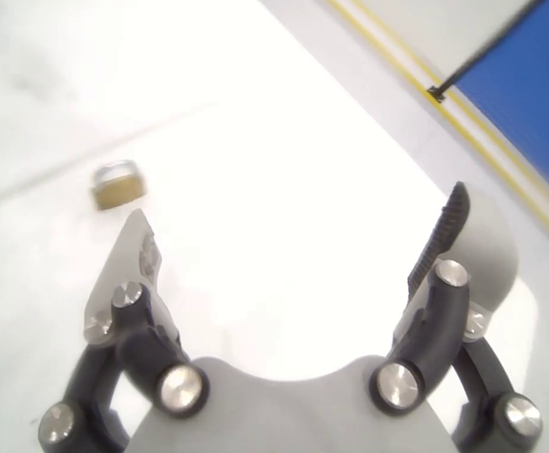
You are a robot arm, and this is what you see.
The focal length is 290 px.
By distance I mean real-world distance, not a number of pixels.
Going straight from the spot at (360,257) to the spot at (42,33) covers 0.478 metres.
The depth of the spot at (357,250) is 0.359 metres.
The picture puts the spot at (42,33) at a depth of 0.327 metres.
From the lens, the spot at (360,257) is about 0.357 metres away.
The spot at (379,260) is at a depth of 0.364 metres.
